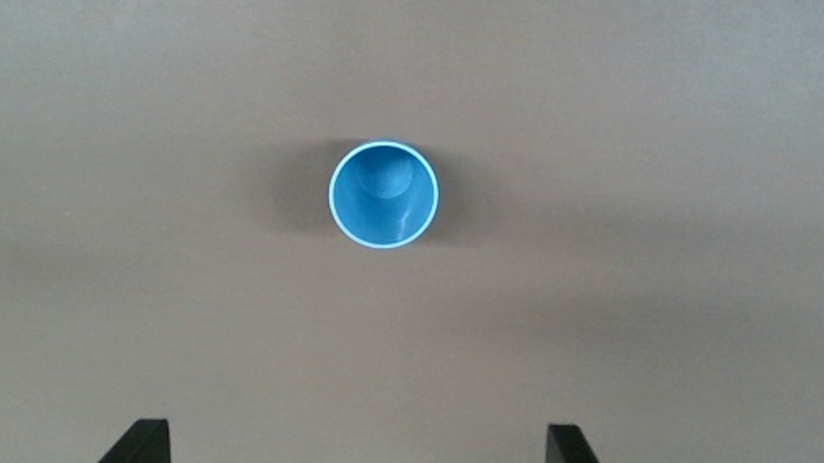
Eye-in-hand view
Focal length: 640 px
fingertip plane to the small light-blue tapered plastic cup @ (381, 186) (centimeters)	40
